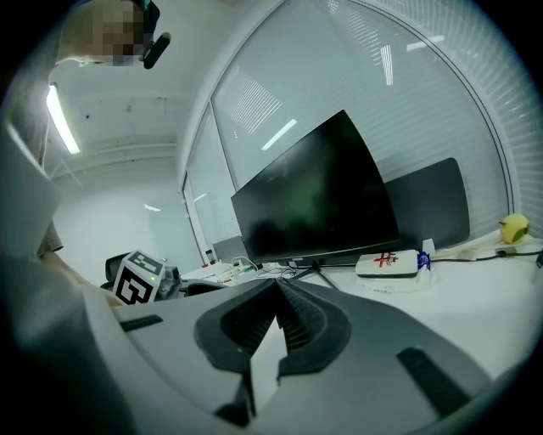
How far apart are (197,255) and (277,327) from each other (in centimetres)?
277.3

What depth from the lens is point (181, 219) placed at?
241.5 cm

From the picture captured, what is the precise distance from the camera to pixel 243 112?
712mm

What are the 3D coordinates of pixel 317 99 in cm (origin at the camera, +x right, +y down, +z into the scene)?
(17.8, -47.1, 40.0)

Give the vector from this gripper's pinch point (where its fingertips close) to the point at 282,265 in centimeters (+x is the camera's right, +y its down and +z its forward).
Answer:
(5.2, 22.3, 57.9)

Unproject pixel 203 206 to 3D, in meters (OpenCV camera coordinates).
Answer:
(-0.918, -0.129, 1.538)

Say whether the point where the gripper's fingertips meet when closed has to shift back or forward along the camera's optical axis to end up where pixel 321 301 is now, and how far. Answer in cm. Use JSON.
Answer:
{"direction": "back", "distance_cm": 4.2}

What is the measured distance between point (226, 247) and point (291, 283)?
3.958 feet

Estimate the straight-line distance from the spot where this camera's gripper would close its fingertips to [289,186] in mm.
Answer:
338

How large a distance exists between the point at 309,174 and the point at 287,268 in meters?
0.477

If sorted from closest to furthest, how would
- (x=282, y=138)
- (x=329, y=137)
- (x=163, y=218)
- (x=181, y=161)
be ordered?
(x=329, y=137), (x=282, y=138), (x=181, y=161), (x=163, y=218)

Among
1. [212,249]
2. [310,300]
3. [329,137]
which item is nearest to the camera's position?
[310,300]

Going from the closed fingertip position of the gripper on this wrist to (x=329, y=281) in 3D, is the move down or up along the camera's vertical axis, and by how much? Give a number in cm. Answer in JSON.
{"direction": "down", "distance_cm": 16.1}

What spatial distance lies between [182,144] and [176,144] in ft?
2.564

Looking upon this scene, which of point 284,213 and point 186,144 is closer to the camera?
point 284,213

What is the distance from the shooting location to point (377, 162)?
33.2 centimetres

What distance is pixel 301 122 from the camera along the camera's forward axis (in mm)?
478

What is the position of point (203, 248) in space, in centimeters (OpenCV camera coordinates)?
(-129.8, 59.8, 214.4)

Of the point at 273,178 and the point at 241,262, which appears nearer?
the point at 273,178

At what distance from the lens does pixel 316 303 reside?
0.065 meters

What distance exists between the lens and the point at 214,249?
1462 mm

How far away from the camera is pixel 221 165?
1007 mm

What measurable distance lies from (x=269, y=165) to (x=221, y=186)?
76.8 cm

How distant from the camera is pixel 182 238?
235.5 centimetres

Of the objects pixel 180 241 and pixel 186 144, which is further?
pixel 180 241

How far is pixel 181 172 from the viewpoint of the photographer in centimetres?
216.4

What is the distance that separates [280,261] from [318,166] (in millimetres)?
367
